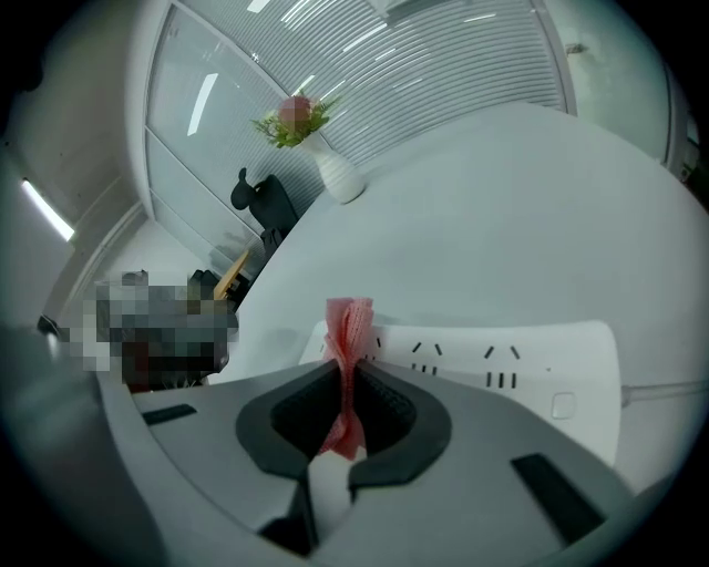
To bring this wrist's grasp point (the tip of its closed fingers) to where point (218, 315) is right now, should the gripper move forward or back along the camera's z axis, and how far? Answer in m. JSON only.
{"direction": "forward", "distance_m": 0.023}

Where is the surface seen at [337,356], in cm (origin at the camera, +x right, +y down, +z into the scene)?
(-0.9, 4.6, 9.4)

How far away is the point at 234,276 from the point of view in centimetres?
134.7

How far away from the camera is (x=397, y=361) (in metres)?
0.099

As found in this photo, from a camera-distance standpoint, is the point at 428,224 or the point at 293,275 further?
the point at 293,275

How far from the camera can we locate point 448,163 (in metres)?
0.266

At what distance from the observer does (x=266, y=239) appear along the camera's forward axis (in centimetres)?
103.6

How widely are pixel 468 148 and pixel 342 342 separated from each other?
434mm

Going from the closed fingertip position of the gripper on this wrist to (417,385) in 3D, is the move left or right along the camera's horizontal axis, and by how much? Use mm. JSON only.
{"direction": "right", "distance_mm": 37}

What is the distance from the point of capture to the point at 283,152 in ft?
2.554

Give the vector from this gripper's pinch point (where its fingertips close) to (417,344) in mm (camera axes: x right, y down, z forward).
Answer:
(49, -11, -8)

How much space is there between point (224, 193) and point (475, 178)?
1.679 meters

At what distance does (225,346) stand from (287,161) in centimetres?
104.0

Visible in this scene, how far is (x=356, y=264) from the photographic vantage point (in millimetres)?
245

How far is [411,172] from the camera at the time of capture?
13.21 inches

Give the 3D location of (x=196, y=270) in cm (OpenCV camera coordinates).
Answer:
(-297.3, -15.8, 251.2)

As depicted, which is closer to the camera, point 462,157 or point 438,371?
point 438,371

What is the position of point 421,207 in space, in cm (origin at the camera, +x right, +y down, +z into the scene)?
(10.7, -10.9, 23.2)

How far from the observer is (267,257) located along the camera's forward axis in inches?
41.18

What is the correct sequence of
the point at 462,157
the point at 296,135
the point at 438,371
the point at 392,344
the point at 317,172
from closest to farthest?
the point at 438,371 < the point at 392,344 < the point at 462,157 < the point at 296,135 < the point at 317,172

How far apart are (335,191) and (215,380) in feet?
1.937

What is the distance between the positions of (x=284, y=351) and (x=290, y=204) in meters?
0.867

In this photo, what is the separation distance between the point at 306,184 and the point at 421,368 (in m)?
1.100

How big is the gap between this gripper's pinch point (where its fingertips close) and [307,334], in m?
0.124

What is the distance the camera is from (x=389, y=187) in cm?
34.8

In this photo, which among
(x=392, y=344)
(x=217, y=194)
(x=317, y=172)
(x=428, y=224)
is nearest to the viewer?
(x=392, y=344)

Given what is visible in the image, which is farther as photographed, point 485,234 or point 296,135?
point 296,135
